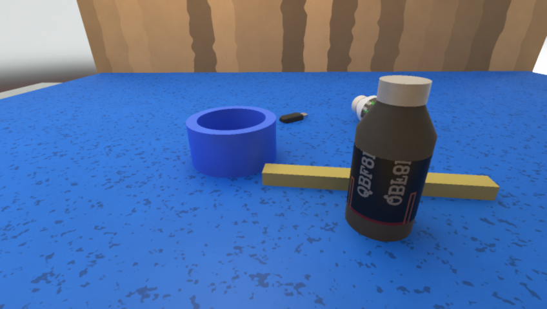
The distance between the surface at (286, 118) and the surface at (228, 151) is 17.6 cm.
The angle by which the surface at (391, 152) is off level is 90°.
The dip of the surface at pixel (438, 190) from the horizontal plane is 90°.
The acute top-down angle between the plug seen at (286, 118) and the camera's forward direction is 57°.
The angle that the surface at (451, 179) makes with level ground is 0°.
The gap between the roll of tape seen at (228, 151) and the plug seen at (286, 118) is 7.9 cm.
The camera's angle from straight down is 64°.
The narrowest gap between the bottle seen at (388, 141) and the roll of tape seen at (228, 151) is 9.9 cm.
